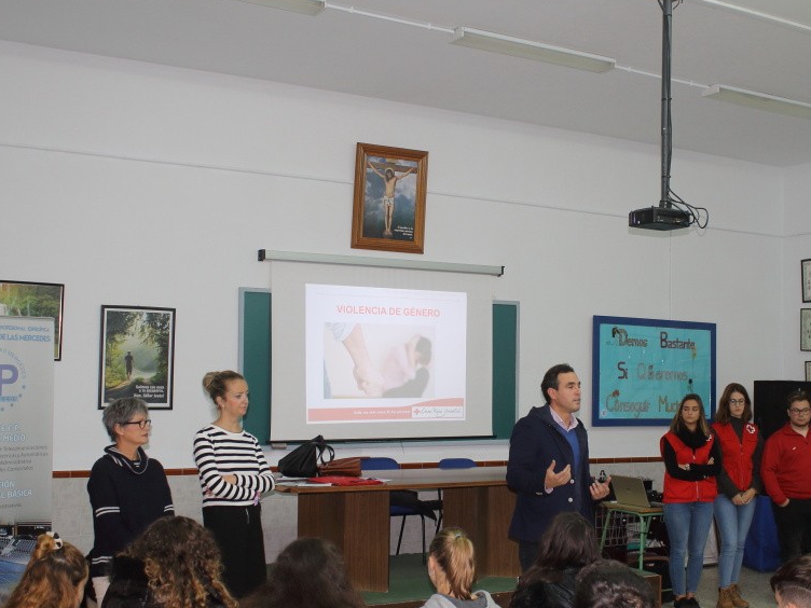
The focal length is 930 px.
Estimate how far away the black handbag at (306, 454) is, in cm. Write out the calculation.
Opposite edges: (281, 475), (327, 442)
Real size ≈ 34.5 cm
Size in the image = sqrt((327 - 281)^2 + (475 - 442)^2) = 57 px
Depth = focal length * real size / size in the image = 930 * 34.5 / 57 = 562.9 cm
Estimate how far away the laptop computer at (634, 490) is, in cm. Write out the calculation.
Opposite edges: (606, 503), (661, 508)
Real size ≈ 38.1 cm
Size in the image = sqrt((661 - 606)^2 + (508 - 503)^2) = 55 px
Depth = focal length * real size / size in the image = 930 * 38.1 / 55 = 644.2 cm
